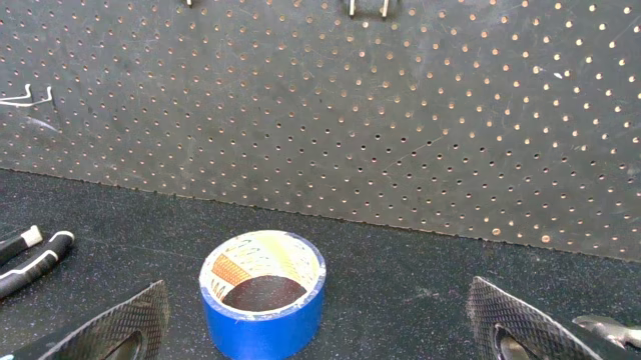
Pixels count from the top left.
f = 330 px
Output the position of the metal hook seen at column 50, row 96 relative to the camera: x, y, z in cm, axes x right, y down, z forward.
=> (-31.6, -10.2, 38.3)
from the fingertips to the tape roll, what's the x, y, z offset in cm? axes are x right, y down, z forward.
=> (-3.3, 6.7, 11.1)
